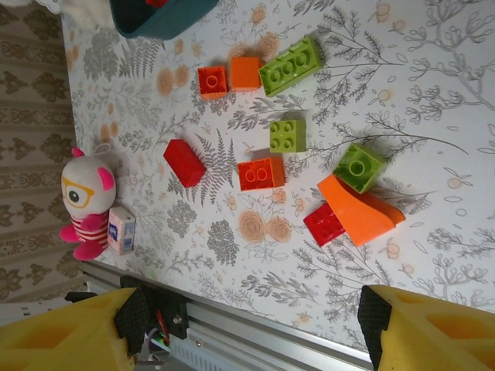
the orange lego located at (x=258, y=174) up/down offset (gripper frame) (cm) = down by 5
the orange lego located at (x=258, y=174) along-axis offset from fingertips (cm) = 23
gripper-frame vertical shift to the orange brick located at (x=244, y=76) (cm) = up by 4
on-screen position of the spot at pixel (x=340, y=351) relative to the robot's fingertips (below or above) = below
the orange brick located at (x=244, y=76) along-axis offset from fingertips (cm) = 27
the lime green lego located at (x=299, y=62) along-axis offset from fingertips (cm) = 25
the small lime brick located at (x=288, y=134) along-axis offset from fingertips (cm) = 22
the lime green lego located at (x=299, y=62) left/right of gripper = right
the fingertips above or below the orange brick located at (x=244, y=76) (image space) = below
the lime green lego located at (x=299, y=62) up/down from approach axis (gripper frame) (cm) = up by 6
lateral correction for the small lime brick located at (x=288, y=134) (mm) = right by 38
